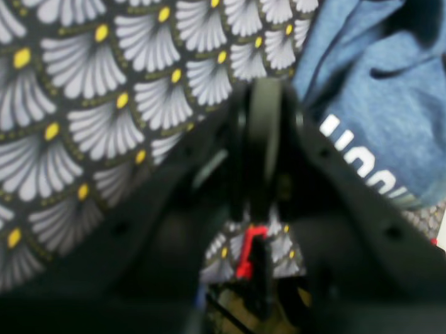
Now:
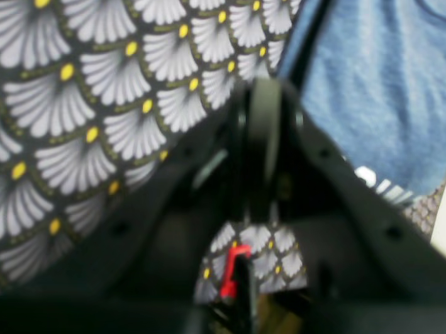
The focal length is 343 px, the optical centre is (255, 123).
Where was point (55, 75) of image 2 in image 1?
[90, 35]
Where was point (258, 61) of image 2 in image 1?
[284, 39]
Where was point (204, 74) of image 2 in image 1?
[232, 47]
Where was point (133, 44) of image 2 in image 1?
[166, 9]
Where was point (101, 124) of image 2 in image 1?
[132, 91]
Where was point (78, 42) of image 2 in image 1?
[113, 3]
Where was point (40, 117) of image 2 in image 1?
[74, 77]
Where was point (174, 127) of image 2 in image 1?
[201, 99]
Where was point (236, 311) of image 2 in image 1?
[252, 291]
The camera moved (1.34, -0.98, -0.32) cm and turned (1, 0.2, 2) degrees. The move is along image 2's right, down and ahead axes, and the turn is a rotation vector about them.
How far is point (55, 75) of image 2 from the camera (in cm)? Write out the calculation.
In image 1: (90, 35)
Lens distortion: small
Corrected for the turn = (90, 35) rotated by (-1, -0.2, -2) degrees = (86, 47)
Disparity in x = 86 - 55 = 31 px
Pixels from centre = 86 - 255 = -169 px
Depth = (focal length * move right - pixels from centre * move ahead) / disparity = (343 * 1.34 - (-169) * (-0.32)) / 31 = (459.62 - 54.08) / 31 = 405.54 / 31 = 13.1 cm
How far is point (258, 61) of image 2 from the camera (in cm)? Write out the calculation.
In image 1: (284, 39)
Lens distortion: small
Corrected for the turn = (284, 39) rotated by (-1, -0.2, -2) degrees = (280, 44)
Disparity in x = 280 - 258 = 22 px
Pixels from centre = 280 - 255 = 25 px
Depth = (focal length * move right - pixels from centre * move ahead) / disparity = (343 * 1.34 - 25 * (-0.32)) / 22 = (459.62 - (-8)) / 22 = 467.62 / 22 = 21.3 cm
